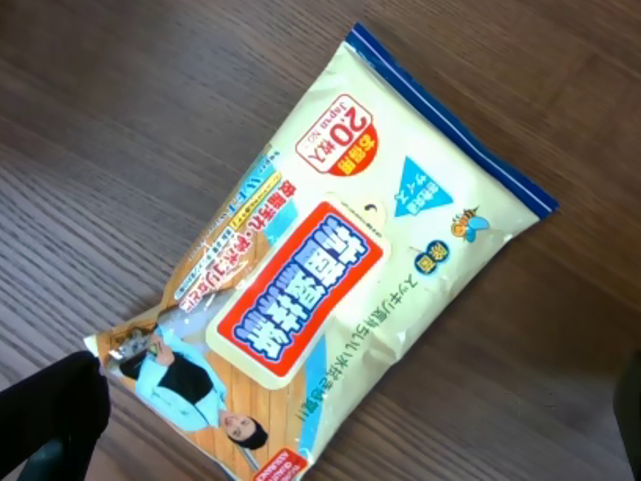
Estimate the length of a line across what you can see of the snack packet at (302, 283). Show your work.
Physical span ≈ 20.8 cm
Edges: (173, 426), (454, 118)
Apparent span = sqrt((454 - 173)^2 + (426 - 118)^2) = 417 px
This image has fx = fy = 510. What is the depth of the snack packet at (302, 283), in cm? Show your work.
Depth = focal length * physical span / apparent span = 510 * 20.8 / 417 = 25.4 cm
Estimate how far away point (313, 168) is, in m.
0.25
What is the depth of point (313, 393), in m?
0.25
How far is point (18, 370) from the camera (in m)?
0.30
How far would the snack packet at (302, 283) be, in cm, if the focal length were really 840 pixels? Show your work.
Depth = focal length * physical span / apparent span = 840 * 20.8 / 417 = 41.9 cm
